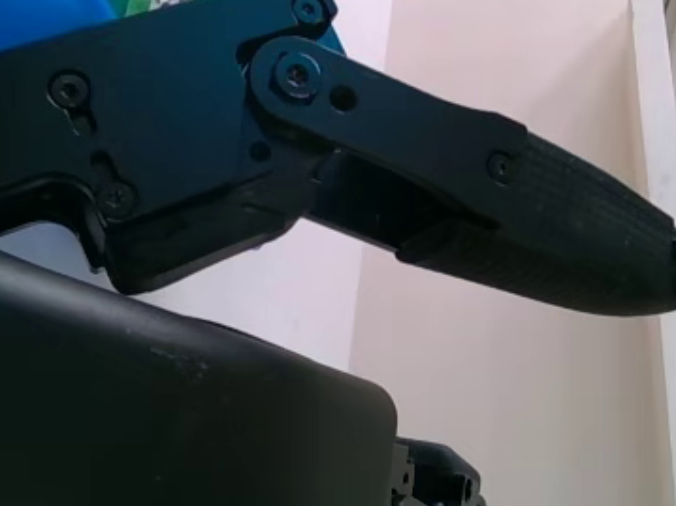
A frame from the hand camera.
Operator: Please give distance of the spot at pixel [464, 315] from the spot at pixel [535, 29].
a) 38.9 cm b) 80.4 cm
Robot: a
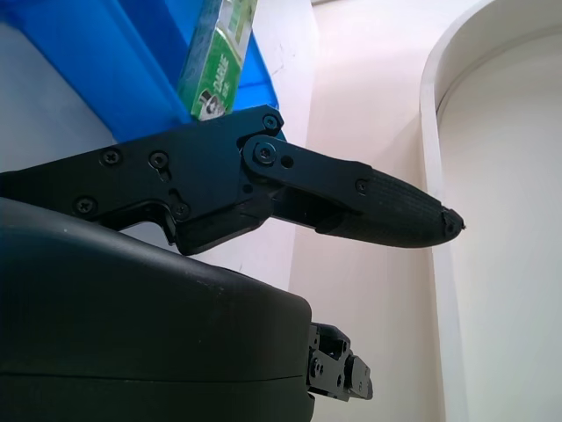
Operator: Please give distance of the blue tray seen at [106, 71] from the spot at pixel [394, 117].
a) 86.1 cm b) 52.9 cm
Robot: a
